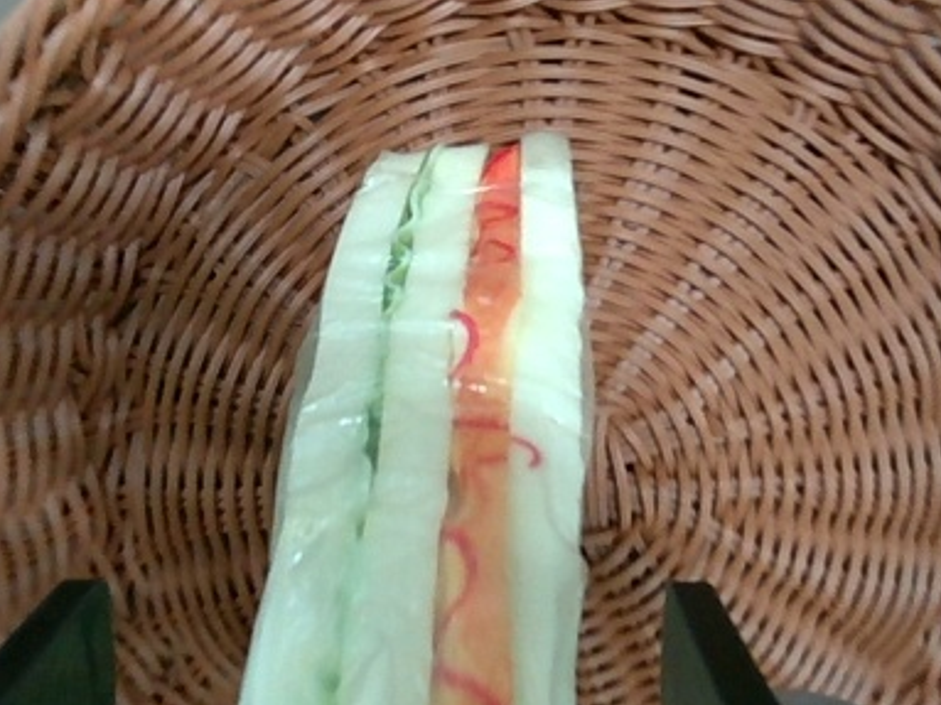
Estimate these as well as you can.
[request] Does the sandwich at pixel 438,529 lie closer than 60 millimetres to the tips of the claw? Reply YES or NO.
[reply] YES
